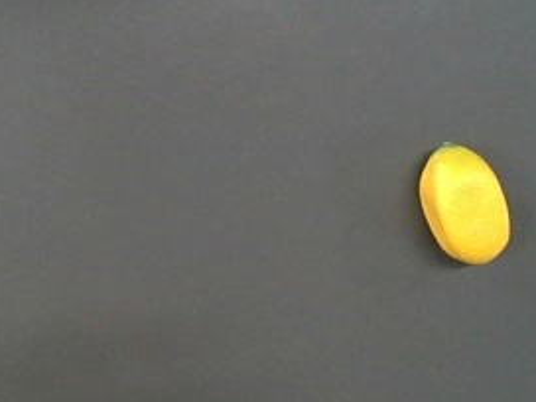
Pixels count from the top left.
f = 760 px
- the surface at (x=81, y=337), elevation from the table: 0.0 cm.
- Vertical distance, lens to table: 53.4 cm.
